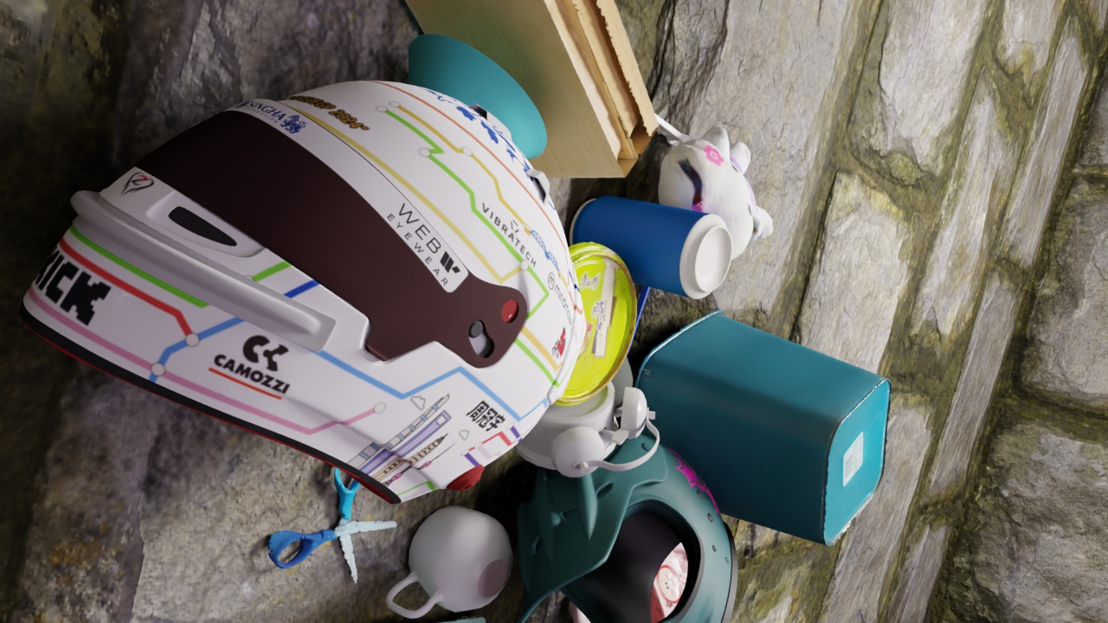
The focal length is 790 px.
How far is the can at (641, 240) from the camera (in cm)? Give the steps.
Edges: (571, 229), (731, 262)
Real size ≈ 15.6 cm
Apparent size = √((731 - 571)² + (262 - 229)²) = 163 px
Distance = focal length · real size / apparent size = 790 · 15.6 / 163 = 75.6 cm
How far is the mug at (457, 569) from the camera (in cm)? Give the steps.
Edges: (392, 588), (504, 587)
Real size ≈ 10.2 cm
Apparent size = √((504 - 392)² + (588 - 587)²) = 112 px
Distance = focal length · real size / apparent size = 790 · 10.2 / 112 = 71.9 cm
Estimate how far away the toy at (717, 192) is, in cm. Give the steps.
Edges: (666, 152), (772, 233)
Real size ≈ 14.2 cm
Apparent size = √((772 - 666)² + (233 - 152)²) = 133 px
Distance = focal length · real size / apparent size = 790 · 14.2 / 133 = 84.3 cm
